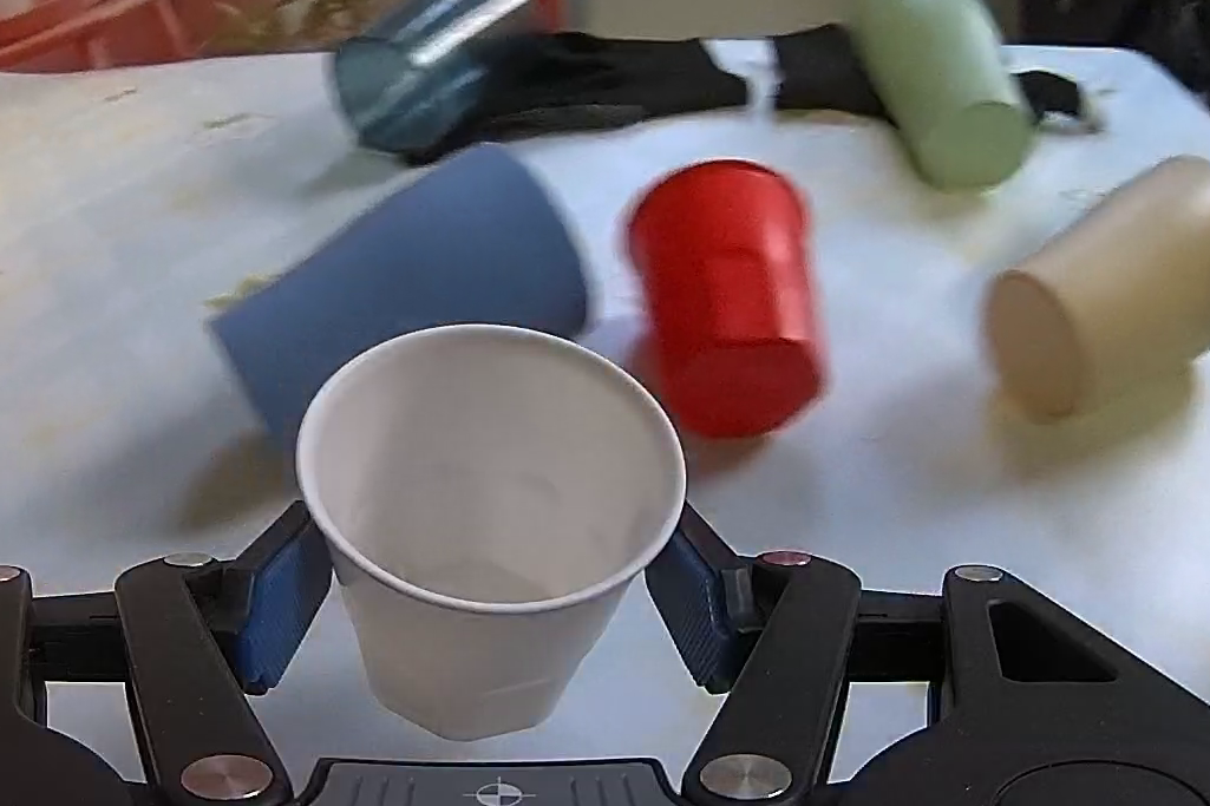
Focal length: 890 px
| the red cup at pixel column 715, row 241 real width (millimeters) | 48 |
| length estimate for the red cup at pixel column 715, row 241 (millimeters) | 83 |
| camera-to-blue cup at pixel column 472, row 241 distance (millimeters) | 248 |
